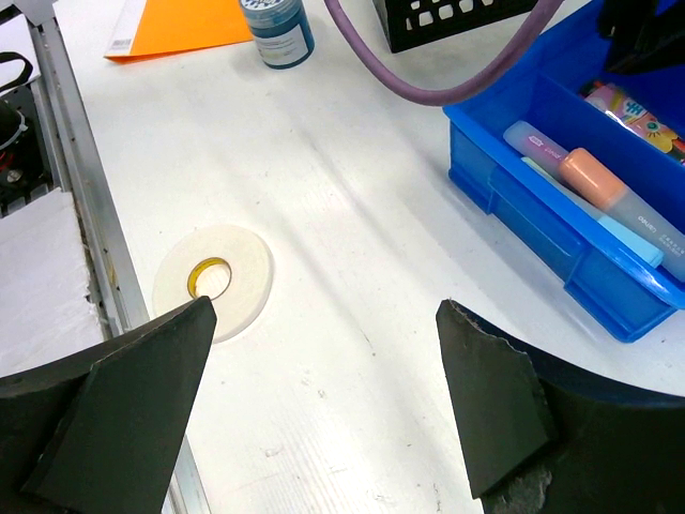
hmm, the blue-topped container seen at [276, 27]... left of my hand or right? left
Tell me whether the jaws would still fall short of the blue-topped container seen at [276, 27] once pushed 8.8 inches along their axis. Yes
